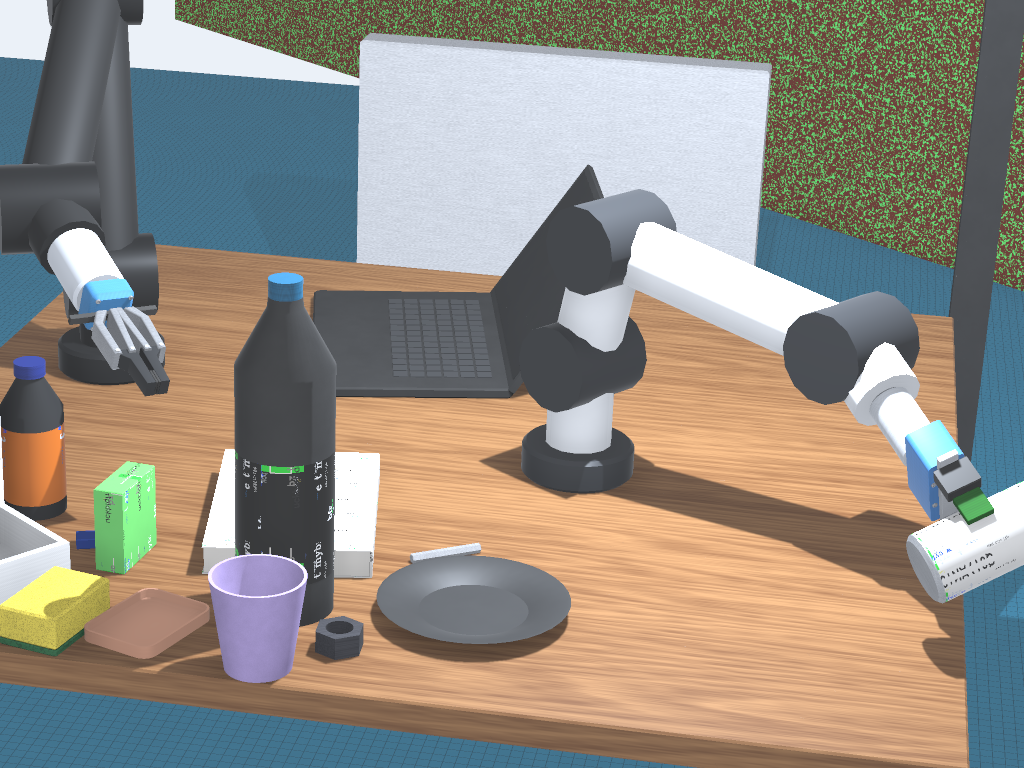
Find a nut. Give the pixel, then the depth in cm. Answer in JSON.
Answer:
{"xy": [339, 637], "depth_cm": 193.8}

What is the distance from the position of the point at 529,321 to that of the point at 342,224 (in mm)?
2791

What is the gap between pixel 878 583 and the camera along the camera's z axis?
2.124m

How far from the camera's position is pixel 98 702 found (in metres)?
3.202

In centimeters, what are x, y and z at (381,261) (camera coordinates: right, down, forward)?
(-23.0, -21.6, 398.7)

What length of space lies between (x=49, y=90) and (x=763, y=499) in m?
0.854

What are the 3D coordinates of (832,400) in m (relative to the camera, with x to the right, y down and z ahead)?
(0.298, 0.015, 2.102)

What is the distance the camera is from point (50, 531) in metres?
2.061

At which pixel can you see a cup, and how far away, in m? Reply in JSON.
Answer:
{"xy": [257, 614], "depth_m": 1.866}

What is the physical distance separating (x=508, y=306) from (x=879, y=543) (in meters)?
0.671

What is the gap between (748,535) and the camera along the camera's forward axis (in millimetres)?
2212

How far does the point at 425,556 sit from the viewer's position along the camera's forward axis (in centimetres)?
212.6

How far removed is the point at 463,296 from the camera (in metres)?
2.806

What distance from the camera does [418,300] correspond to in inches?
109.66

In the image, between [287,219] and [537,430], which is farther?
[287,219]

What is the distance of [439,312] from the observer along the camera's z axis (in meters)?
2.744

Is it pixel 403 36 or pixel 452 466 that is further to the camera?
pixel 403 36

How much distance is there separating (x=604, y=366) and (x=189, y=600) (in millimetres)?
497

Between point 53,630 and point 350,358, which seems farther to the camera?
point 350,358
